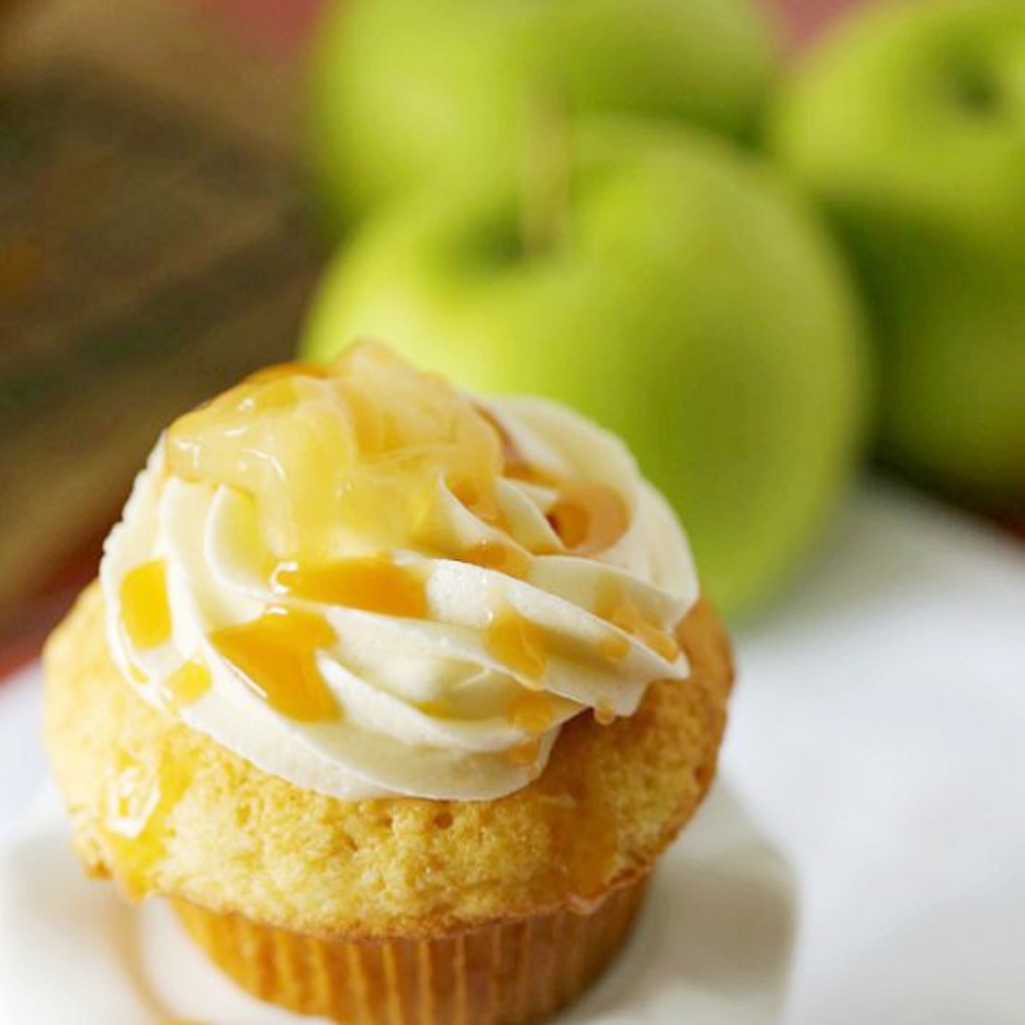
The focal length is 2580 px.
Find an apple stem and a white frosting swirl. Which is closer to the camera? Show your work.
Apple stem: at (545, 174), depth ≈ 36.9 cm
White frosting swirl: at (431, 656), depth ≈ 25.8 cm
Depths: 25.8 < 36.9
Answer: white frosting swirl
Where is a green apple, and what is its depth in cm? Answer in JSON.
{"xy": [640, 327], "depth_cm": 35.7}
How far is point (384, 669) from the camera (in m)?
0.258
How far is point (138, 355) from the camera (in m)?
0.437
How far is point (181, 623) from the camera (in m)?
0.263
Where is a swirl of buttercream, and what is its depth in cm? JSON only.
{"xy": [392, 587], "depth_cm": 25.9}
